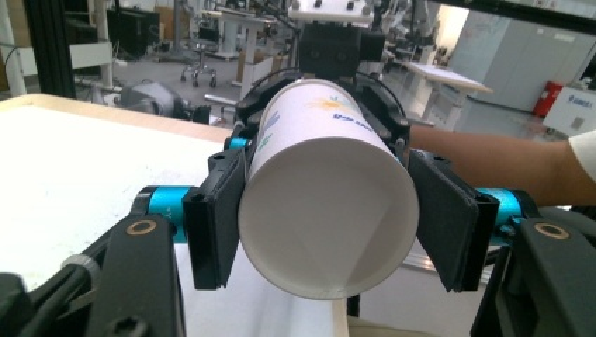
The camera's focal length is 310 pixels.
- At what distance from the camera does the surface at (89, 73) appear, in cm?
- about 239.6 centimeters
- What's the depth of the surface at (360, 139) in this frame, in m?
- about 0.083 meters
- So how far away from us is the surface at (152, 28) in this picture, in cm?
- about 367.6 centimeters
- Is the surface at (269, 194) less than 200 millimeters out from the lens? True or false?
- true
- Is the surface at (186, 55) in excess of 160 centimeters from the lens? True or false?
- true
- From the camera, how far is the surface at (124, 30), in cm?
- about 326.6 centimeters
